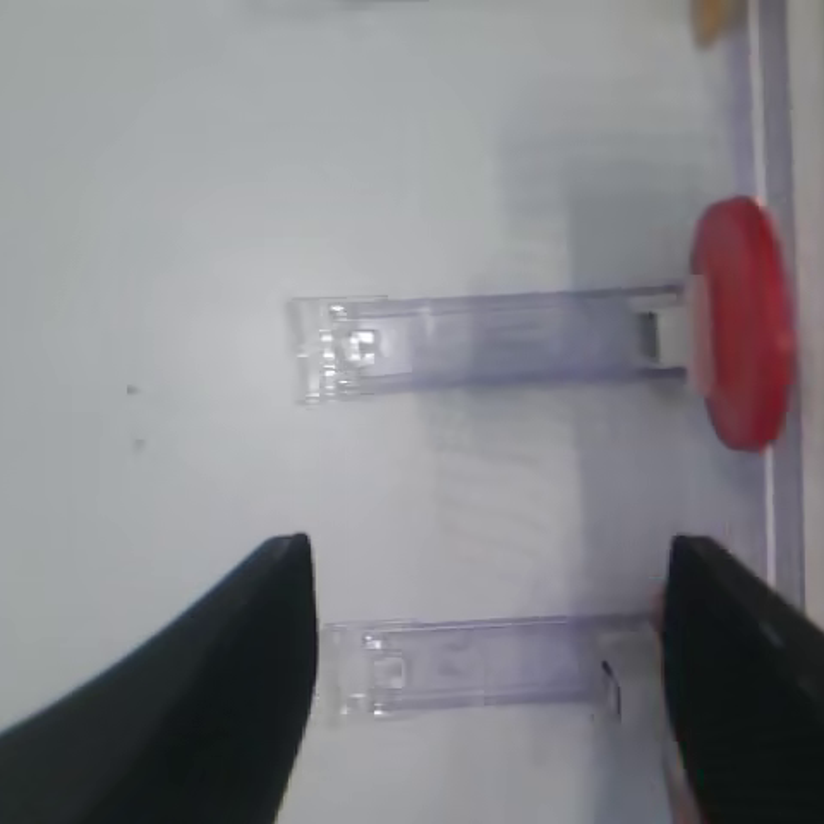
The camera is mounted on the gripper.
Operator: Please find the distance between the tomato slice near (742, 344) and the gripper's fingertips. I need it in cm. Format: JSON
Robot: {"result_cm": 15.6}
